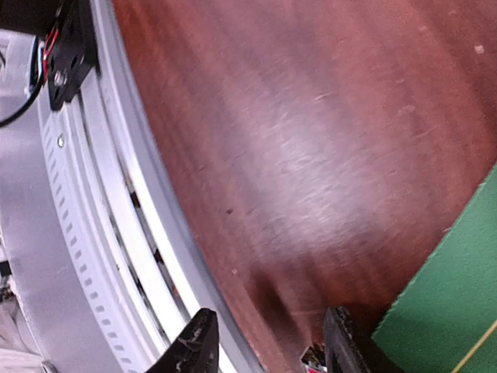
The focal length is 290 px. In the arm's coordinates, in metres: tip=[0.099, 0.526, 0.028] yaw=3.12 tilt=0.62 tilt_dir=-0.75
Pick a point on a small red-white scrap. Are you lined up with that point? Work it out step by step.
Small red-white scrap: at (314, 358)
Going straight down, the gripper lands at: (285, 308)
Gap right in the picture ≈ 0.012 m
Gap up in the picture ≈ -0.023 m
Picture right, in the arm's axes = (cos(yaw), sin(yaw)) = (cos(3.12), sin(3.12)) = (-1.000, 0.022)
Picture up, in the arm's axes = (-sin(yaw), cos(yaw)) = (-0.022, -1.000)
Move = gap right × picture right + gap up × picture up = 0.012 × (-1.000, 0.022) + (-0.023) × (-0.022, -1.000) = (-0.011, 0.023) m
Goal = tip + move = (0.099, 0.526) + (-0.011, 0.023) = (0.088, 0.549) m
Distance to move = √((-0.011)² + 0.023²) = 0.025 m
Lined up (within 0.02 m)? 0.025 ≥ 0.02, so no
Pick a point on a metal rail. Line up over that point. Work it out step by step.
Metal rail: at (102, 246)
Going straight down, the gripper lands at: (285, 308)
Gap right in the picture ≈ -0.123 m
Gap up in the picture ≈ 0.007 m
Picture right, in the arm's axes = (cos(yaw), sin(yaw)) = (cos(3.12), sin(3.12)) = (-1.000, 0.022)
Picture up, in the arm's axes = (-sin(yaw), cos(yaw)) = (-0.022, -1.000)
Move = gap right × picture right + gap up × picture up = -0.123 × (-1.000, 0.022) + 0.007 × (-0.022, -1.000) = (0.123, -0.010) m
Goal = tip + move = (0.099, 0.526) + (0.123, -0.010) = (0.222, 0.516) m
Distance to move = √(0.123² + (-0.010)²) = 0.123 m
Lined up before moving (within 0.02 m)? 0.123 ≥ 0.02, so no
